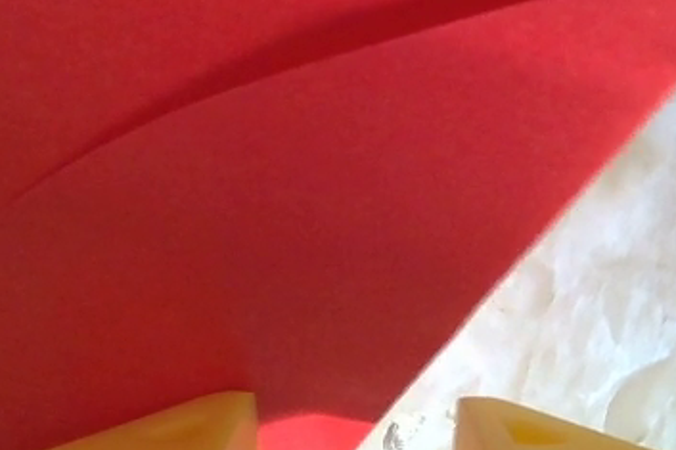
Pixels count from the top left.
1. relative position of the red sheet at column 200, row 25 wrt fingertips in gripper coords
1.5 centimetres left / 5.2 centimetres up / 0.1 centimetres back
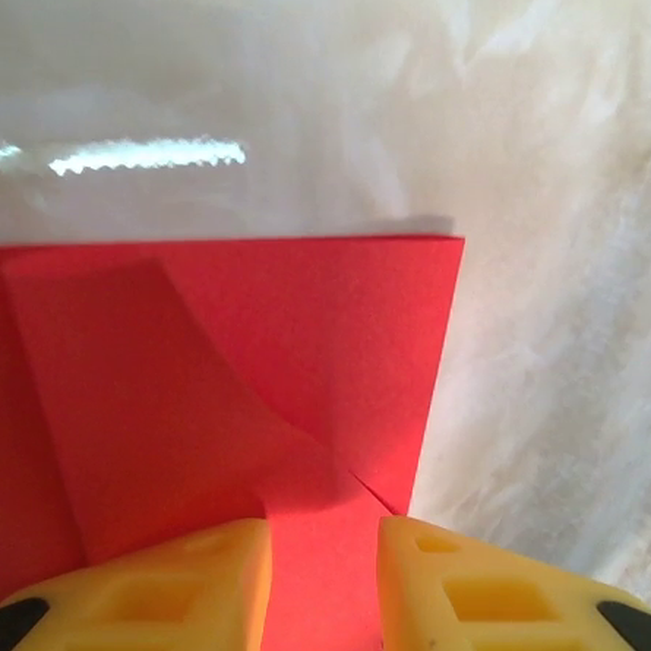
2. relative position of the red sheet at column 215, row 381 wrt fingertips in gripper coords
1.4 centimetres left / 3.2 centimetres up / 0.3 centimetres back
